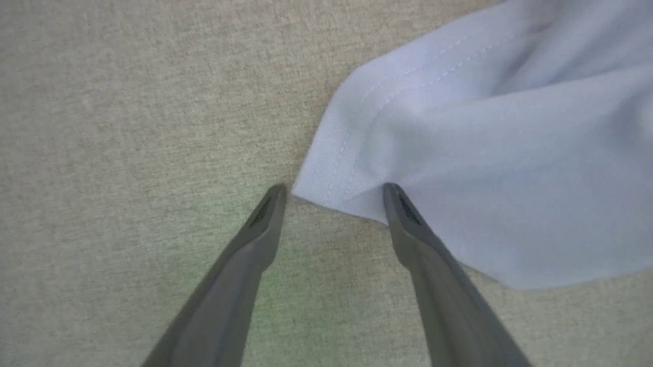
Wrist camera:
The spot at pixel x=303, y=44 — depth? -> ~92 mm.
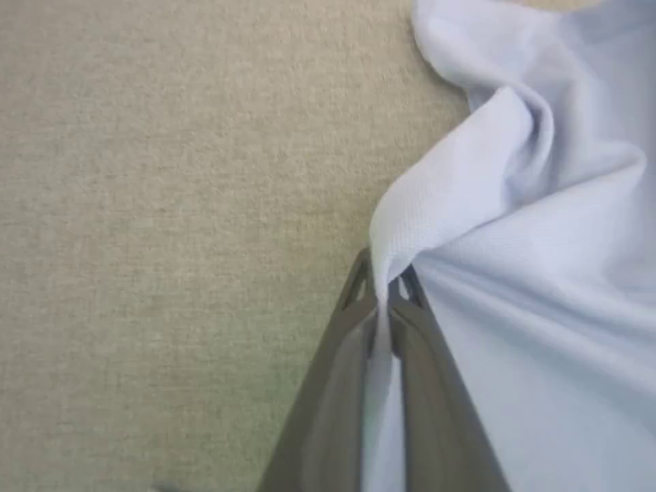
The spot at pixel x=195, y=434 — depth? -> ~132 mm.
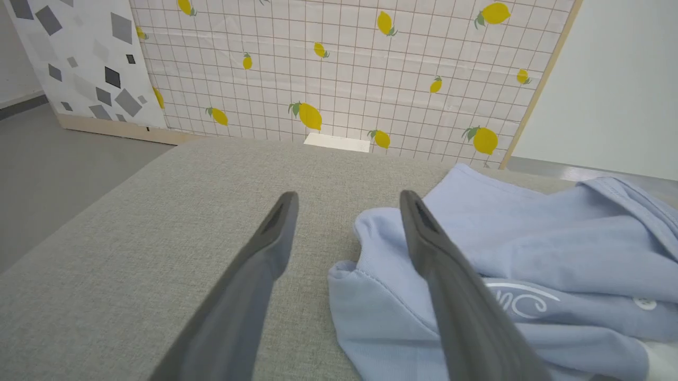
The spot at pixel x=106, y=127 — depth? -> ~1036 mm.
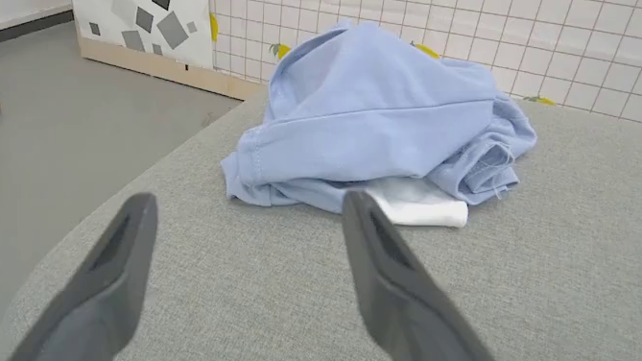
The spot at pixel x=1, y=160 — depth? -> ~994 mm.
